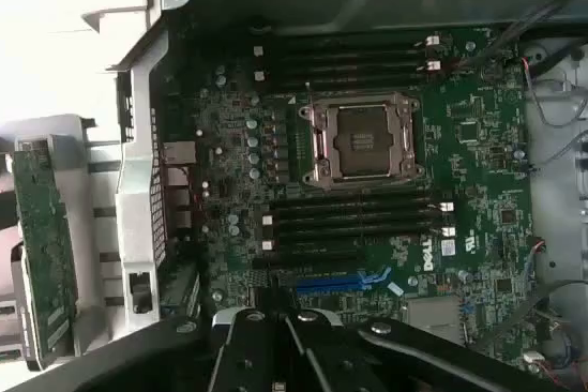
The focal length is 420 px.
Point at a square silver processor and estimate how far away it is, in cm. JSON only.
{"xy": [363, 137], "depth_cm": 35.4}
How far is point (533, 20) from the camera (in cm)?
33.8
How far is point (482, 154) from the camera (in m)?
0.358
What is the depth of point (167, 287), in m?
0.276
